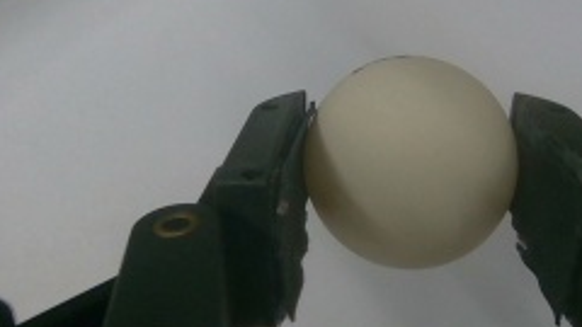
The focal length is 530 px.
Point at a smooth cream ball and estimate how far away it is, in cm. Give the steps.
Position in the image: (389, 190)
Edge pixels: (306, 162), (515, 162)
Apparent span = 515 - 306 = 209 px
Actual span ≈ 3.5 cm
Depth = focal length × actual span / apparent span = 530 × 3.5 / 209 = 8.9 cm
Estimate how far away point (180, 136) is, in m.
0.24
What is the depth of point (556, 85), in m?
0.25
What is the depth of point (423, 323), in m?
0.20
